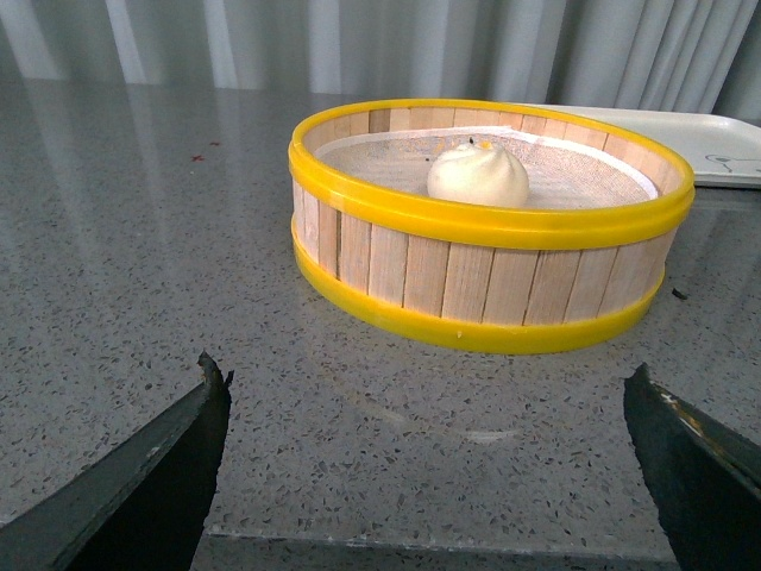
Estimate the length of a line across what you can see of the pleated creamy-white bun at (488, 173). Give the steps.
Physical span ≈ 5.4 cm
Endpoints: (431, 166), (528, 179)
Apparent span = √((528 - 431)² + (179 - 166)²) = 98 px
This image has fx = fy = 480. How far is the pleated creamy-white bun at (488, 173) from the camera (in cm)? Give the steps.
Distance = focal length · physical span / apparent span = 480 · 5.4 / 98 = 26.4 cm
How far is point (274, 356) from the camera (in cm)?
20.5
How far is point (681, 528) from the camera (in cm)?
8.3
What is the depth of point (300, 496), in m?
0.149
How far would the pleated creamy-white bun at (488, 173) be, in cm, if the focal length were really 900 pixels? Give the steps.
Distance = focal length · physical span / apparent span = 900 · 5.4 / 98 = 49.6 cm
